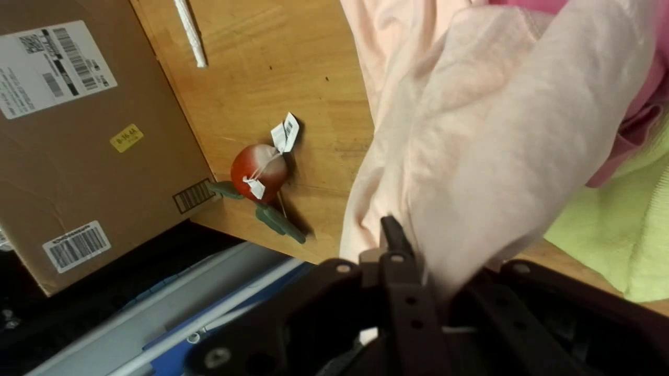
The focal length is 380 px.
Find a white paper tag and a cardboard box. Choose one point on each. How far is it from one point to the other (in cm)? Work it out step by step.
White paper tag: pixel (54, 68), depth ≈ 55.4 cm
Cardboard box: pixel (105, 170), depth ≈ 60.4 cm
Offset in the image plane ≈ 15.2 cm
Depth offset = 60.4 − 55.4 = 5.0 cm
Distance = √(offset in the image plane² + depth offset²) = √(15.2² + 5.0²) = 16.0 cm
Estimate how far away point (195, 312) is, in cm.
127.5
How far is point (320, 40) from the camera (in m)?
0.402
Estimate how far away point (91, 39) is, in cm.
58.8
